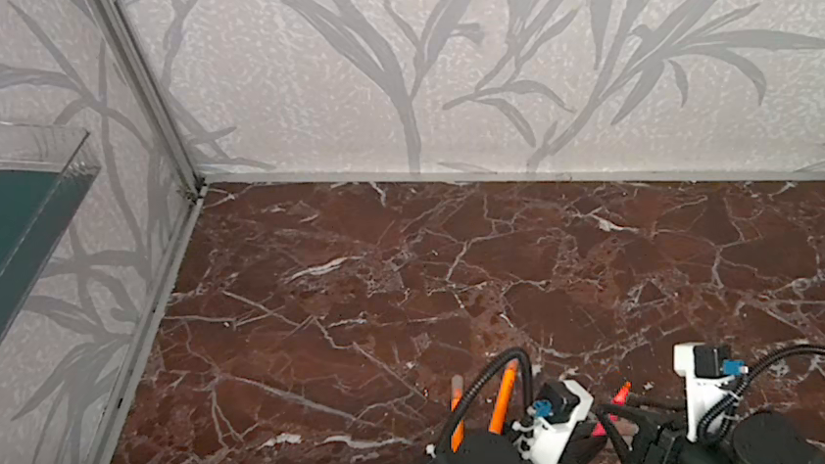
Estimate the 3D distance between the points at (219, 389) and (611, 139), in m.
0.727
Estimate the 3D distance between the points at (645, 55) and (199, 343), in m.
0.785
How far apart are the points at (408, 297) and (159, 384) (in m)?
0.361
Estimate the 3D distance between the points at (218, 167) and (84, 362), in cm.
41.1
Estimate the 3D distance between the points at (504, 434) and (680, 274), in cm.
54.2
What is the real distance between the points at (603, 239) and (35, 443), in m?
0.822
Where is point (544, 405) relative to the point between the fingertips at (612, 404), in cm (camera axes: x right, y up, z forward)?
-8.0, 2.4, -11.0
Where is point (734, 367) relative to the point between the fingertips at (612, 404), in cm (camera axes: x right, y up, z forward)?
9.9, 5.7, -9.8
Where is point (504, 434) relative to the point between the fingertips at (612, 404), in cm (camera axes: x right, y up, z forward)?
-11.7, -0.1, -11.5
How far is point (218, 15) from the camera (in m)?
1.039
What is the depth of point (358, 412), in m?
0.967
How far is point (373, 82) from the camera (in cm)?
113.1
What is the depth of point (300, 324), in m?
1.052
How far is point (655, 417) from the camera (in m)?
0.692
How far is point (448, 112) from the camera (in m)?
1.177
